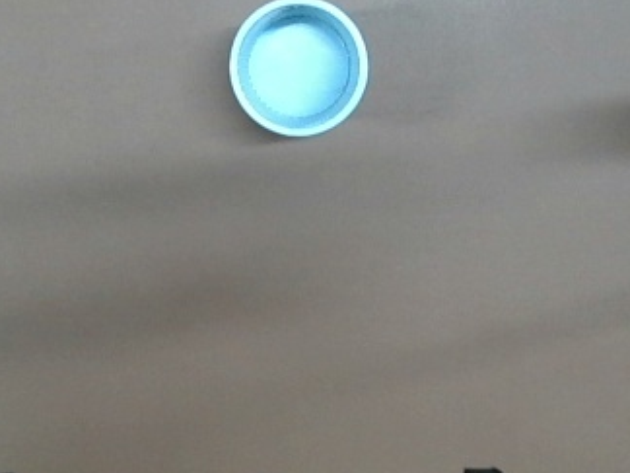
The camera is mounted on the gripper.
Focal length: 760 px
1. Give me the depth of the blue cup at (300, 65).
~558 millimeters.
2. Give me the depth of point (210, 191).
~602 millimeters.
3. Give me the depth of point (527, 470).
~666 millimeters.
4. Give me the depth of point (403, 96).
~585 millimeters.
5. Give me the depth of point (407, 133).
~593 millimeters.
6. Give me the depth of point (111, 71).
~577 millimeters.
